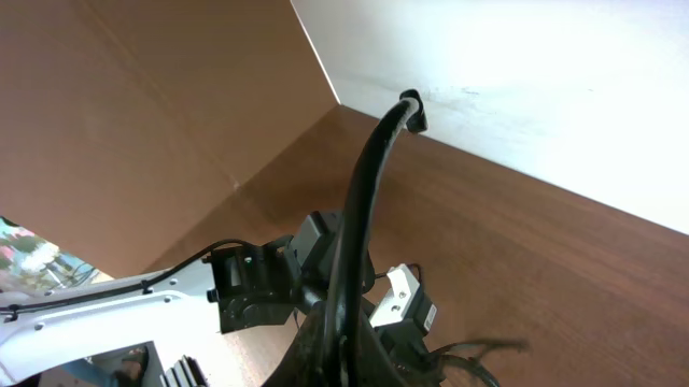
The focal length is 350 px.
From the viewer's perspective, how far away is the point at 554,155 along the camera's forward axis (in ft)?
2.06

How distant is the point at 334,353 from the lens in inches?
2.59

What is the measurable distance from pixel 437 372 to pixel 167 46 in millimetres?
843

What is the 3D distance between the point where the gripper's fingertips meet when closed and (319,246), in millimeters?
256

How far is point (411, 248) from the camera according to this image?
0.70 m

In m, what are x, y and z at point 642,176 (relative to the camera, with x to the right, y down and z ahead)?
(0.460, -0.025, 0.529)

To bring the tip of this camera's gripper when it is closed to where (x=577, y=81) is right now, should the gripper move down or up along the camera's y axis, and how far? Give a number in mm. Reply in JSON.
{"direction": "up", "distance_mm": 197}

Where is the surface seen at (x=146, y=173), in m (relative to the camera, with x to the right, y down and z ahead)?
(-0.494, -0.049, 0.882)

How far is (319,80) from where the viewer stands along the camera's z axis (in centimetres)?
106.2

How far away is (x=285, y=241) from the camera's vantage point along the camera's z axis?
418 millimetres

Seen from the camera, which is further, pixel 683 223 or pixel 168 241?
pixel 168 241

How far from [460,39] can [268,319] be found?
0.55m

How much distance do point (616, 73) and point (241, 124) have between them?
826 mm

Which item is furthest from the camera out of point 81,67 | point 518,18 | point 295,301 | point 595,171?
point 81,67

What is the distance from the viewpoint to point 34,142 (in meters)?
0.73

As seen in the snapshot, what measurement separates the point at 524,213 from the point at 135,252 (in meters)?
0.96

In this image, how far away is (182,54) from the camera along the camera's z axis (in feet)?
2.69

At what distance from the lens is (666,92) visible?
0.43 meters

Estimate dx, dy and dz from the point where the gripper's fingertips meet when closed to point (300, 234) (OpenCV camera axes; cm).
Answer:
(-4.3, 0.9, 27.4)

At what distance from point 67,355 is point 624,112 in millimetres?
698

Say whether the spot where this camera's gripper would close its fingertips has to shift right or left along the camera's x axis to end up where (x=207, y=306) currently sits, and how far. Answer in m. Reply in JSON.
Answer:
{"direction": "left", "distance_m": 0.125}

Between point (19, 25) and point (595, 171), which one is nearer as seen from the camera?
point (595, 171)

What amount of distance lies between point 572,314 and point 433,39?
0.52 metres

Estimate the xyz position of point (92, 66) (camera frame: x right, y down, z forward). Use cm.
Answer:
(-52.8, -26.9, 73.2)

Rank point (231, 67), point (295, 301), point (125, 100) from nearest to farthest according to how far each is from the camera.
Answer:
point (295, 301)
point (125, 100)
point (231, 67)

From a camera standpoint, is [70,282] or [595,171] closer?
[595,171]

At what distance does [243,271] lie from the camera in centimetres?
35.8
